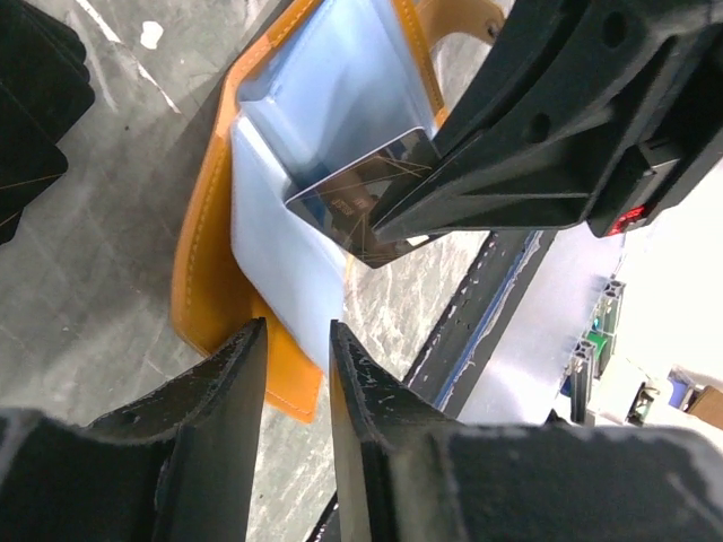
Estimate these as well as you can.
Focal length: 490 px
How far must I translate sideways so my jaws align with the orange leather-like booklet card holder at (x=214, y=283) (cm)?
left: 2.3 cm
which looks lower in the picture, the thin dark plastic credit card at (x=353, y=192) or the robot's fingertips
the robot's fingertips
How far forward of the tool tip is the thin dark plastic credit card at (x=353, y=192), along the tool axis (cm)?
roughly 5.4 cm
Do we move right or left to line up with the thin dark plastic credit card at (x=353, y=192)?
right
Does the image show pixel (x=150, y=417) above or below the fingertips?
below
